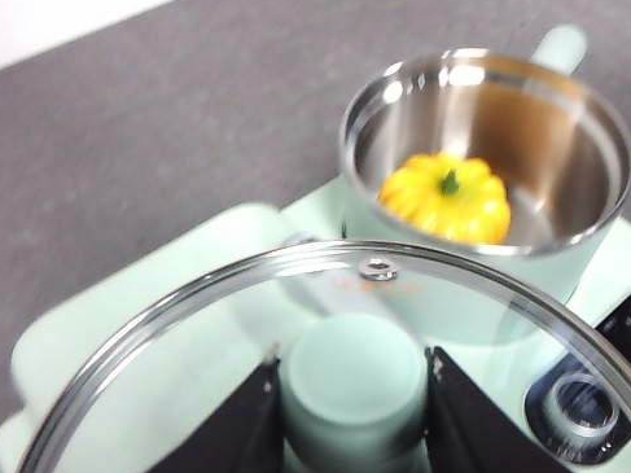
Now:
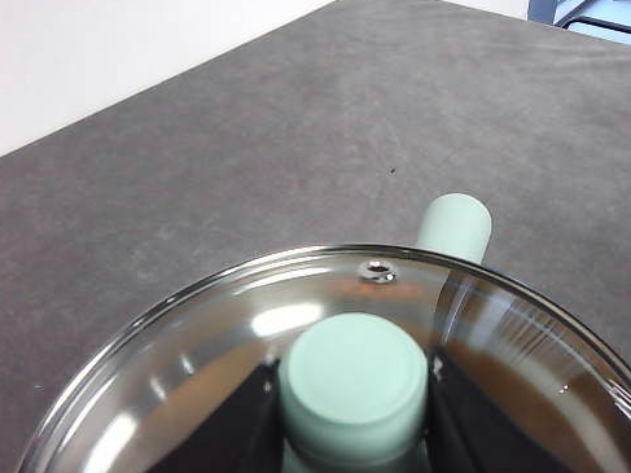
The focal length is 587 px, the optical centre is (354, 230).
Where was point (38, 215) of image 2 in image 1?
[259, 22]
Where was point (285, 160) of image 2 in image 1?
[438, 6]
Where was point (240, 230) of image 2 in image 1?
[400, 53]
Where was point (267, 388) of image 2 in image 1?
on the gripper
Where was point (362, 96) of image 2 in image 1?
out of view
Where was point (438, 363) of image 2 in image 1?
on the gripper
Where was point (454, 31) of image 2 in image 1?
out of view
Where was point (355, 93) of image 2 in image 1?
out of view
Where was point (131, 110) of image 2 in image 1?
out of view
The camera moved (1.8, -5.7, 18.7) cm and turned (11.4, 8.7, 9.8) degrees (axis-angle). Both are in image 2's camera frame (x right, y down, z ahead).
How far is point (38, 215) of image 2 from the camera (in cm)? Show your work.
Same point in image 1: (259, 22)
Lens distortion: small
Without the rotation = (259, 22) rotated by (-11.4, -8.7, -9.8) degrees = (147, 167)
Shift in x = 147 - 38 = 109 px
Pixels from centre = 147 - 354 = -207 px
Depth = (focal length * move right - pixels from centre * move ahead) / shift = (587 * 1.8 - (-207) * 18.7) / 109 = (1056.6 - (-3870.9)) / 109 = 4927.5 / 109 = 45.2 cm
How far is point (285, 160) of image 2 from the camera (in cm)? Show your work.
Same point in image 1: (438, 6)
Lens distortion: small
Without the rotation = (438, 6) rotated by (-11.4, -8.7, -9.8) degrees = (319, 130)
Shift in x = 319 - 285 = 34 px
Pixels from centre = 319 - 354 = -35 px
Depth = (focal length * move right - pixels from centre * move ahead) / shift = (587 * 1.8 - (-35) * 18.7) / 34 = (1056.6 - (-654.5)) / 34 = 1711.1 / 34 = 50.3 cm
